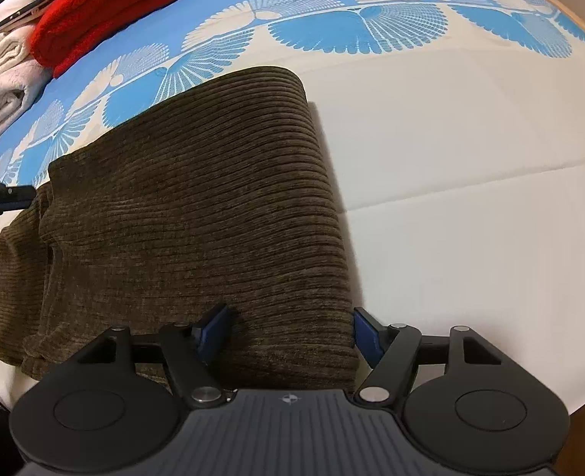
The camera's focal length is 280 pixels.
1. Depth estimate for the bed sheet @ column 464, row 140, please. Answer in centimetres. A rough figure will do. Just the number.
20
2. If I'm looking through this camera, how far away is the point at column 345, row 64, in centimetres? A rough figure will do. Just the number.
27
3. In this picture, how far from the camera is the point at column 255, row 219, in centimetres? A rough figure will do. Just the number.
15
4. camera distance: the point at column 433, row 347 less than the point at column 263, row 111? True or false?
true
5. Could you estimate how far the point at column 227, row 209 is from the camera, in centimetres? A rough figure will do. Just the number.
15
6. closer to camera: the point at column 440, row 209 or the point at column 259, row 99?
point at column 259, row 99
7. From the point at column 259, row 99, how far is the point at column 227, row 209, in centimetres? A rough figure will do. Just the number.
7
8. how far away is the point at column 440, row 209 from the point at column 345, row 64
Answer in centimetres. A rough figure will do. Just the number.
19
